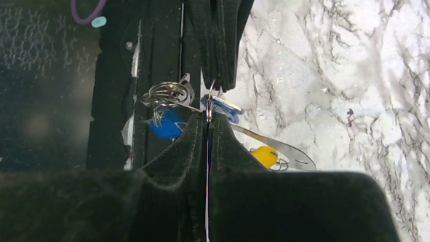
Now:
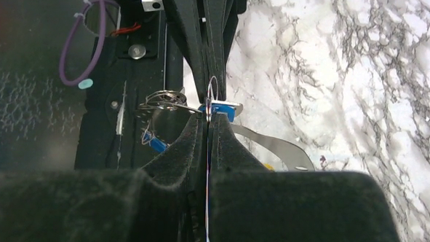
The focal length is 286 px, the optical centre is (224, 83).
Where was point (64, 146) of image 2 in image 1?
[81, 86]
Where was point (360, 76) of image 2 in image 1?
[407, 21]
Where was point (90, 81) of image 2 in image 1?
[103, 19]
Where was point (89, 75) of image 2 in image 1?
[101, 12]
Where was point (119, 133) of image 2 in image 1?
[135, 76]
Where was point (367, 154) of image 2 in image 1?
[402, 110]
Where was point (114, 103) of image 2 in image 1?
[129, 44]
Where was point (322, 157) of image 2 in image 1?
[350, 110]
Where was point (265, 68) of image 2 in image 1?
[294, 7]
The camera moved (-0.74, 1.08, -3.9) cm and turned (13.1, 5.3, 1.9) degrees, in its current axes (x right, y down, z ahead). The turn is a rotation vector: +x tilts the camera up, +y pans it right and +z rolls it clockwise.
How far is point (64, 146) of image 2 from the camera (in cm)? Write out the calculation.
Match in image 1: (81, 86)
Lens distortion: small
With the camera's turn undone = (81, 86) rotated by (-13.1, -5.3, -1.9) degrees = (42, 160)
Disparity in x = 42 - 64 = -22 px
Pixels from centre = 42 - 224 = -182 px
Depth = (focal length * move right - pixels from centre * move ahead) / disparity = (286 * (-0.74) - (-182) * (-3.9)) / (-22) = (-211.64 - 709.8) / (-22) = -921.44 / (-22) = 41.9 cm
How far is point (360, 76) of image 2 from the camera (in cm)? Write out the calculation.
Match in image 1: (407, 21)
Lens distortion: small
With the camera's turn undone = (407, 21) rotated by (-13.1, -5.3, -1.9) degrees = (367, 84)
Disparity in y = 84 - 76 = 8 px, too small to triangulate
Depth ~ 49.5 cm
